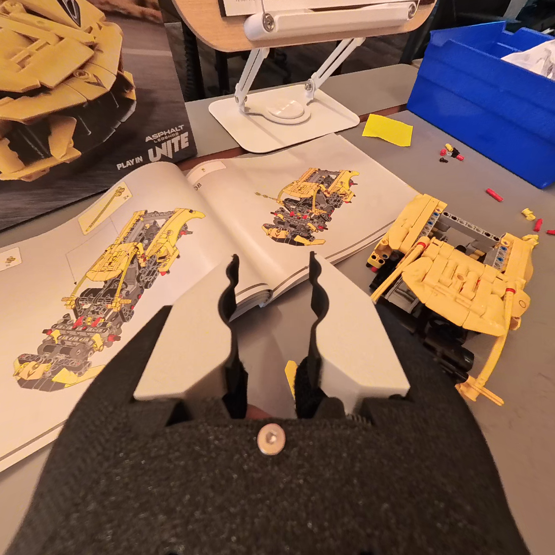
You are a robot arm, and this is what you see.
the point at (63, 296) distance from viewpoint: 20 cm.
true distance the point at (375, 199) to the point at (210, 24): 24 cm.
the point at (553, 2) camera distance: 142 cm.
